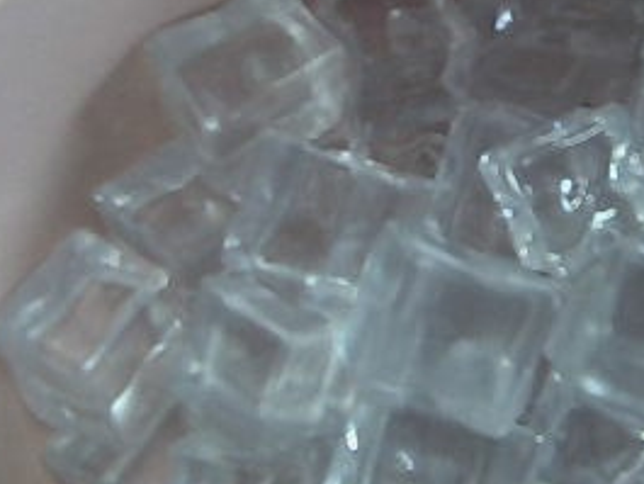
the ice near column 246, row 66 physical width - 0.027 m
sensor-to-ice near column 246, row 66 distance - 0.170 m
